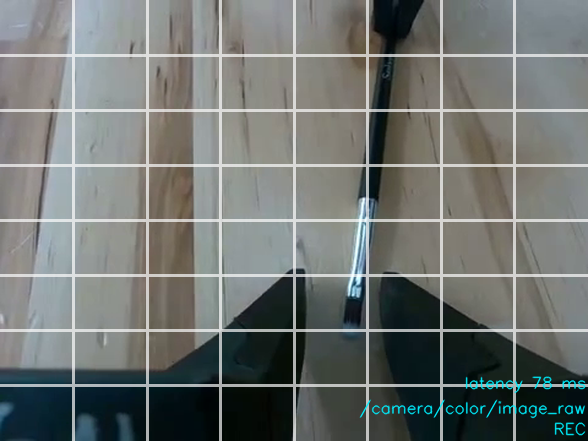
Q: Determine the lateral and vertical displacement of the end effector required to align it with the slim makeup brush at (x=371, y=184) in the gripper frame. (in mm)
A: 7 mm to the right, 26 mm up
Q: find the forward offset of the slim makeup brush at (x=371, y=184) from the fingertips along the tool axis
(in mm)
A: 20 mm
